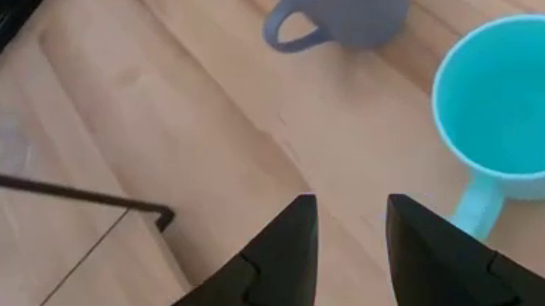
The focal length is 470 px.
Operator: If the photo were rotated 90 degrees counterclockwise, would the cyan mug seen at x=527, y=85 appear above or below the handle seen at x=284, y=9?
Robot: above
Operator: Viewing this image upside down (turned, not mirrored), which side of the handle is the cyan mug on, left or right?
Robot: left
